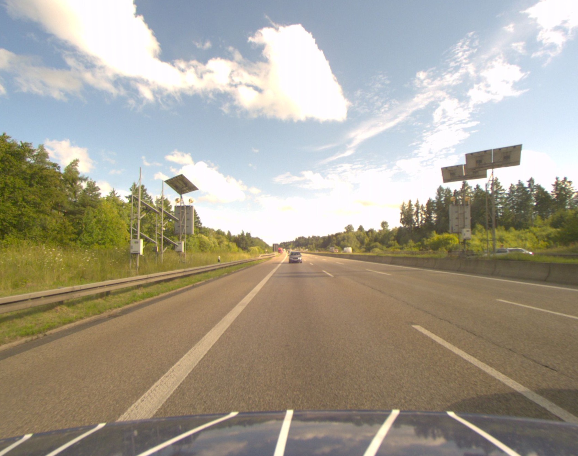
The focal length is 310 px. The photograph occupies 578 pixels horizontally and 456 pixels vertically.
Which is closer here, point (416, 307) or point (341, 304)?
point (416, 307)

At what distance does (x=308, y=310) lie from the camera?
334 inches

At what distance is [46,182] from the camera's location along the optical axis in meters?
49.7

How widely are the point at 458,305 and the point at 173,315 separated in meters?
8.02

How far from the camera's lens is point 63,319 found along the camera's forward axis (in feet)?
24.4

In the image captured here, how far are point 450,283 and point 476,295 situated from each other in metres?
3.84

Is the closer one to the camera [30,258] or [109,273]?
[30,258]

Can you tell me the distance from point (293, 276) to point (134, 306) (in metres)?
11.4

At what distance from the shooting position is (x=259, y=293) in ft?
40.2

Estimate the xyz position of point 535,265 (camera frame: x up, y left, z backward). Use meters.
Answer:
(-1.72, -11.08, -13.86)

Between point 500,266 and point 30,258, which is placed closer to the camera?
point 30,258

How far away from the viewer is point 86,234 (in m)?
54.8

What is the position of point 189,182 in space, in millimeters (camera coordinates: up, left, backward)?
(2996, 6681, -21406)

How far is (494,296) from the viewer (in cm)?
1001

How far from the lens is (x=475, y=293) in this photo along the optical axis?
10.8 meters

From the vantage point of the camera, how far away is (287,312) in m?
8.27

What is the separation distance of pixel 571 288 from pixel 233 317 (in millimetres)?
6555

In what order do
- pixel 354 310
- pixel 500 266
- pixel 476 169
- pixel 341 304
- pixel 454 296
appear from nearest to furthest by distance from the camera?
pixel 354 310
pixel 341 304
pixel 454 296
pixel 500 266
pixel 476 169

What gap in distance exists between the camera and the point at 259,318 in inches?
307

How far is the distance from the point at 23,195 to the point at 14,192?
9567mm

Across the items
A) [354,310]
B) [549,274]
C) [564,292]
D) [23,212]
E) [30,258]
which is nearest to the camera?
[564,292]

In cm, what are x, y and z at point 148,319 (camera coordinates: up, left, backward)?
(-240, 366, -803)

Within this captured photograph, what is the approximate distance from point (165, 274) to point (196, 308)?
20.8 feet
